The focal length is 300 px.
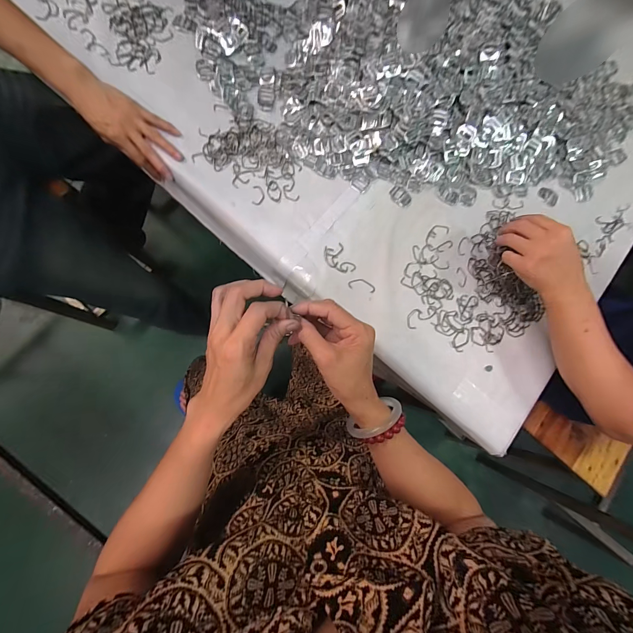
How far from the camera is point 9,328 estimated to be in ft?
3.517

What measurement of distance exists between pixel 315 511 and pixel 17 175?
0.697 meters

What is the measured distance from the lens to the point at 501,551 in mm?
240

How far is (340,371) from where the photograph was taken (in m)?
0.289

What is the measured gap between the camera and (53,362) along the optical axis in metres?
1.117

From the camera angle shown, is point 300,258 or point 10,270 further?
point 10,270

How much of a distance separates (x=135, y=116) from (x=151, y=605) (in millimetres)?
566

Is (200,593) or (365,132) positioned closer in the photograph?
(200,593)

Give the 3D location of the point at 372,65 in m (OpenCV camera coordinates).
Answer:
(0.091, -0.404, 0.486)

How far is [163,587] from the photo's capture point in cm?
20.9

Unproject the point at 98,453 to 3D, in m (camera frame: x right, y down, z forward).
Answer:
(-0.763, 0.481, 1.058)

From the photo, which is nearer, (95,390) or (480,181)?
(480,181)

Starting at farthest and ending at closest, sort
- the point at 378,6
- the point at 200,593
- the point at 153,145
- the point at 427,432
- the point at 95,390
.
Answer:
1. the point at 427,432
2. the point at 95,390
3. the point at 378,6
4. the point at 153,145
5. the point at 200,593

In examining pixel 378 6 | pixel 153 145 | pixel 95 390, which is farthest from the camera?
pixel 95 390

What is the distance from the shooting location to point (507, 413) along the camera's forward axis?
1.608 feet

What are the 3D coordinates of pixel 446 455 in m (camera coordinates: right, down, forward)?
(0.576, 0.615, 1.340)

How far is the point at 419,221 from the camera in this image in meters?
0.521

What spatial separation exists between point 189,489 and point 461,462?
1353 millimetres

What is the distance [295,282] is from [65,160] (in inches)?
21.55

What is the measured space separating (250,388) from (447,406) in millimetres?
351

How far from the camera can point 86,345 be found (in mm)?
1141

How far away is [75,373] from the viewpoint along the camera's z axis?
112.9 cm

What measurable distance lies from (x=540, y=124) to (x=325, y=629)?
2.442ft
